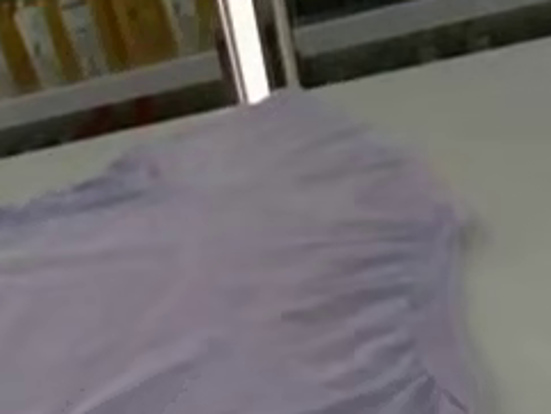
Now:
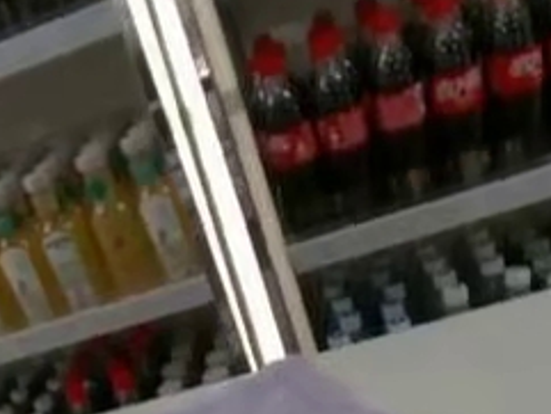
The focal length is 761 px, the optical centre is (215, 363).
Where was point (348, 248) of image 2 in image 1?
[348, 36]
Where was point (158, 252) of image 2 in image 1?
[171, 24]
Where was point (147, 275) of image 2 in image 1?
[159, 47]
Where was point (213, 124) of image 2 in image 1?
out of view
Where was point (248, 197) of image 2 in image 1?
out of view
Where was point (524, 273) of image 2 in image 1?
hidden
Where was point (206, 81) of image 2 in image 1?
out of view
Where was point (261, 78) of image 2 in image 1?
out of view
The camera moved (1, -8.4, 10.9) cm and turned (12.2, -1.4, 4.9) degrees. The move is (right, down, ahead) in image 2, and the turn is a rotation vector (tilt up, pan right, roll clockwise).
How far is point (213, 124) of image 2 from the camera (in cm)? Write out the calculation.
Same point in image 1: out of view, so can't triangulate
Depth ≈ 85.5 cm
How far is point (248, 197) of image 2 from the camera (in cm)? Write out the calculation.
Same point in image 1: out of view, so can't triangulate
Depth ≈ 93.1 cm
